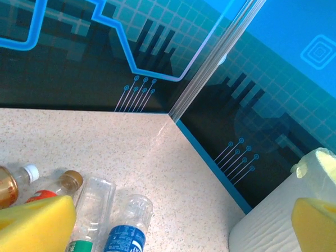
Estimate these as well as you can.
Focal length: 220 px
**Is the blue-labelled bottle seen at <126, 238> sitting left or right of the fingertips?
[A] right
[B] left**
[B]

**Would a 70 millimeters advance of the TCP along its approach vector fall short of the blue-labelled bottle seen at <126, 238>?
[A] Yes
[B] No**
[A]

